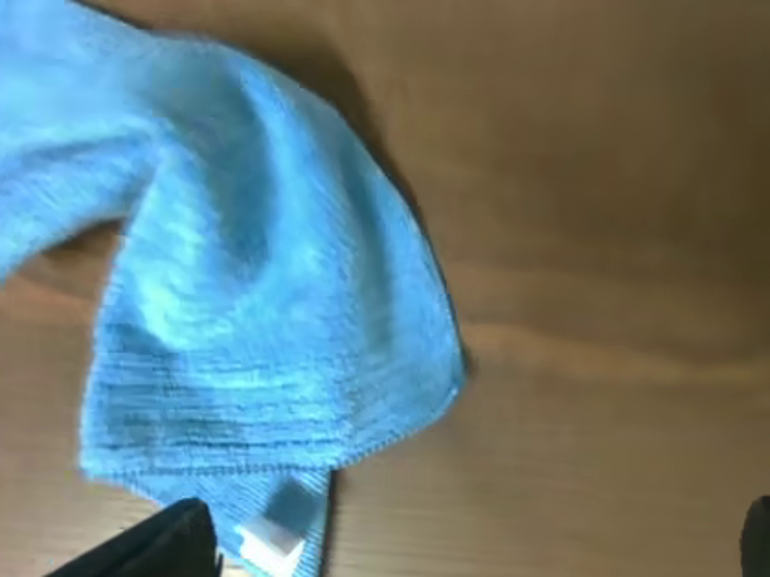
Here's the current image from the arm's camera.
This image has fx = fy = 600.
Operator: How far should the end effector advance along its axis to be level with the cloth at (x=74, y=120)? In mm, please. Just the number.
Robot: 142
Operator: Which way to the cloth from the tool tip, left or right?
Robot: left
Operator: wrist camera: gripper needs up or down to point at the cloth?
Robot: up
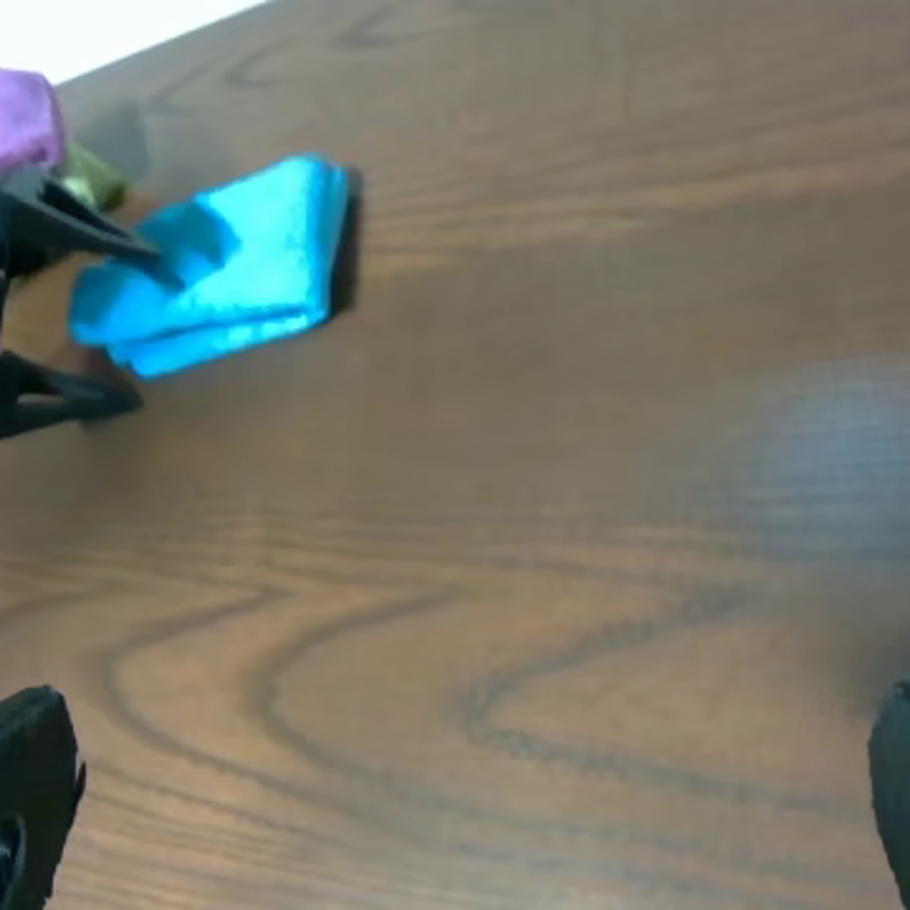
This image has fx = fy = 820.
Operator: How far should the end effector advance along its axis to be level with the cloth at (x=246, y=238)? In mm, please. Just the number.
Robot: 383
Operator: Which way to the cloth at (x=246, y=238) from the tool tip, left or right?
Robot: left
